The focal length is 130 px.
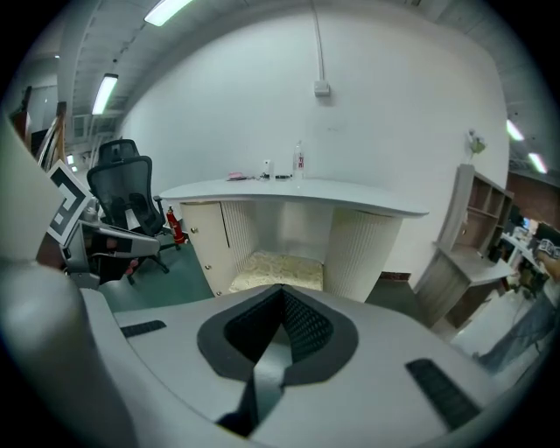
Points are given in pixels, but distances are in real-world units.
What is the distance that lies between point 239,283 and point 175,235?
138.5 centimetres

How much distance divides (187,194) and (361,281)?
0.772 meters

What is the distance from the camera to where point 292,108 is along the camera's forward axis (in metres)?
0.670

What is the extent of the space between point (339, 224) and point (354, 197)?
14.8 centimetres

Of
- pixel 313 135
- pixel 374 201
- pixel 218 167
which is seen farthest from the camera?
pixel 218 167

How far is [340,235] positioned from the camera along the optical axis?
1.615ft

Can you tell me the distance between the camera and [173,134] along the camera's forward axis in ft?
3.181

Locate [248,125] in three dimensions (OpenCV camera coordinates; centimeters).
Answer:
(-22.7, -65.9, 77.9)

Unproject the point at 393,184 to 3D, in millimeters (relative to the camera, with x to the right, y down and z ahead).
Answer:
(692, -230, 657)

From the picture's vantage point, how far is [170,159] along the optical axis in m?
1.094

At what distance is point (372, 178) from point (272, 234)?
799mm

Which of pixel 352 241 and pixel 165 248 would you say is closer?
pixel 352 241

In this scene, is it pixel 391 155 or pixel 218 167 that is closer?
pixel 391 155

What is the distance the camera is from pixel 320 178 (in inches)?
30.87

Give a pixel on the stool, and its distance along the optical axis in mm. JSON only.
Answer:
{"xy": [280, 269], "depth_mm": 534}

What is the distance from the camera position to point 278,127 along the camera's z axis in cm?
73.7

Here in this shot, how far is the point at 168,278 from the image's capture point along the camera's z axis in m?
0.899

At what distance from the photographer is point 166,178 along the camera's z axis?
1206 millimetres
